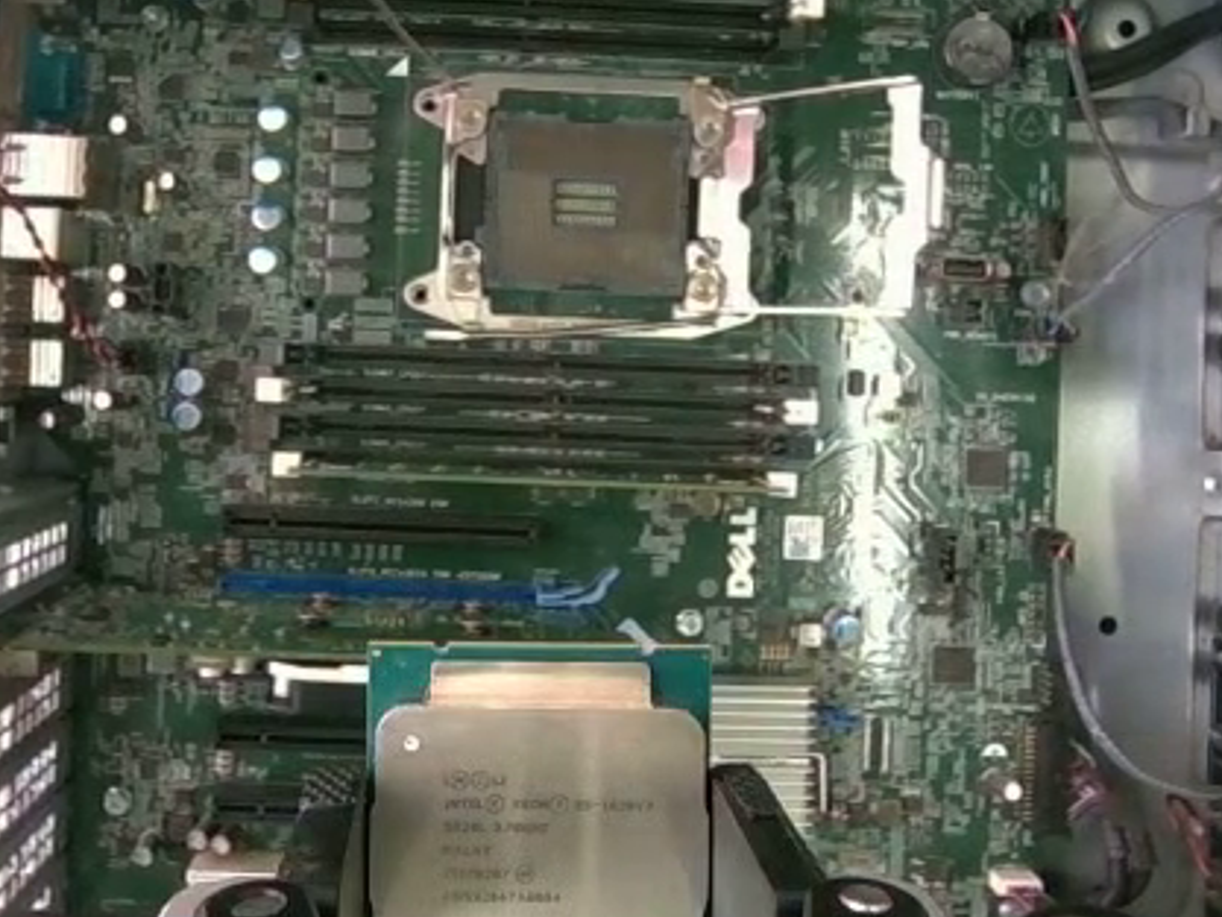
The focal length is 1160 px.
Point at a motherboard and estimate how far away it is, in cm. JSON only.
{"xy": [564, 268], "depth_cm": 33.8}
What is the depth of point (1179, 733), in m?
0.355
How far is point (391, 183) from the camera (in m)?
0.338
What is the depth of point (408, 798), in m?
0.143
